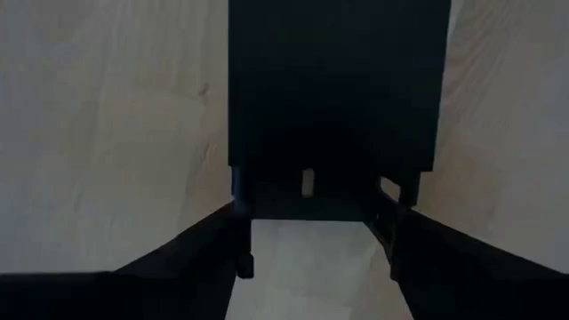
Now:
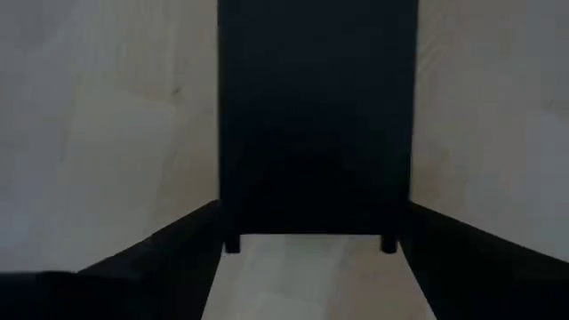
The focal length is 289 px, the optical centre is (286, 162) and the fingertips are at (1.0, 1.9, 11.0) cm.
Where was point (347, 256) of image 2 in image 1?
[372, 254]
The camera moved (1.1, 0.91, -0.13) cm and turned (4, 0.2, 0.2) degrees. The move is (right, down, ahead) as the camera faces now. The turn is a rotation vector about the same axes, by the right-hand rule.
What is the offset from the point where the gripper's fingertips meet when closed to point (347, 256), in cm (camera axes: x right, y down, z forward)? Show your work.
Same point in image 1: (372, 254)
Lens distortion: small
With the camera's turn undone = (372, 254) rotated by (-4, -0.2, -0.2) degrees = (373, 276)
Parallax in x = 373 - 347 = 26 px
Pixels from centre = 373 - 286 = 87 px
Depth = (focal length · move right - pixels from centre · move ahead) / parallax = (289 · 1.1 - 87 · (-0.13)) / 26 = (317.9 - (-11.31)) / 26 = 329.21 / 26 = 12.7 cm
Right of the camera = (x - centre x) · depth / focal length = (347 - 286) · 12.7 / 289 = 2.7 cm
Down from the camera = (y - centre y) · depth / focal length = (256 - 162) · 12.7 / 289 = 4.1 cm
Offset = (right, down, depth) - fingertips = (2.7, 4.1, 12.7) - (1.0, 1.9, 11.0) = (1.7, 2.2, 1.7) cm
Between the fingers? no
